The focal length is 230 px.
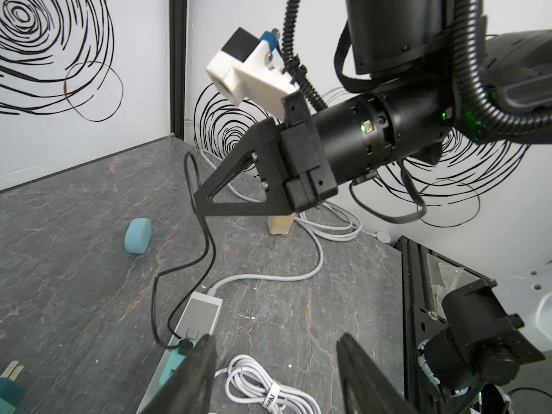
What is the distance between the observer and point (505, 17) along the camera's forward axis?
38.0 centimetres

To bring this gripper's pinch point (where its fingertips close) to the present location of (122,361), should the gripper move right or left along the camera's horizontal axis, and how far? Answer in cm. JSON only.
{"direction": "left", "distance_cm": 17.7}

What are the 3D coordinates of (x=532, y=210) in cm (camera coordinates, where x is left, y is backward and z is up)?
(-52.4, -47.6, -0.8)

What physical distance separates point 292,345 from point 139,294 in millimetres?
227

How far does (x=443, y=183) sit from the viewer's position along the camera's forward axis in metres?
0.52

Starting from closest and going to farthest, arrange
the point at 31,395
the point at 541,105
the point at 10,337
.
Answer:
the point at 541,105, the point at 31,395, the point at 10,337

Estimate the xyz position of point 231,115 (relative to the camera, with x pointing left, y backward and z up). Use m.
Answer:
(0.128, -0.662, 0.242)

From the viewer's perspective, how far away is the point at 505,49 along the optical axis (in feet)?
0.50

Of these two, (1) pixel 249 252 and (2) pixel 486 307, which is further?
(1) pixel 249 252

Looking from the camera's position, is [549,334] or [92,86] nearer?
[549,334]

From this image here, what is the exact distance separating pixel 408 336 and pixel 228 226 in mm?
370

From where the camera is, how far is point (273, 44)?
0.594 ft

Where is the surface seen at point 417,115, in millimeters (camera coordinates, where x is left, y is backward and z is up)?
(-101, -167, 61)

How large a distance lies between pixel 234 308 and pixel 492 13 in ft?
1.99

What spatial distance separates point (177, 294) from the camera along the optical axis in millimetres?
341

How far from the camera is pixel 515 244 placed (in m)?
0.51

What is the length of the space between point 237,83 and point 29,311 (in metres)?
0.35

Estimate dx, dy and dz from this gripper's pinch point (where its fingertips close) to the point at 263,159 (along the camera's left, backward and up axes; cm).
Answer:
(0.9, -7.4, 8.4)

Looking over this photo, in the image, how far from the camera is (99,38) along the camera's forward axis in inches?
18.66

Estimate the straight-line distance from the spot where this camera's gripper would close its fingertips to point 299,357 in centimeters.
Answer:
26.8

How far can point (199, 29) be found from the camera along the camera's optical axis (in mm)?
595

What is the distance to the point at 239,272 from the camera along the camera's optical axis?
1.305ft

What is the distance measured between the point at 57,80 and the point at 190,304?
1.576 ft

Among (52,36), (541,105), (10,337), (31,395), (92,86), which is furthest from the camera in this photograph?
(92,86)

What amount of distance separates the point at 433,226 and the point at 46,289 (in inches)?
29.12

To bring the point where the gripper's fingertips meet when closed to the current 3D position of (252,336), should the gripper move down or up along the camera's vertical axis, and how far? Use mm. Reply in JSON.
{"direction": "down", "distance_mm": 119}

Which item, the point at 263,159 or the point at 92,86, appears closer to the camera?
the point at 263,159
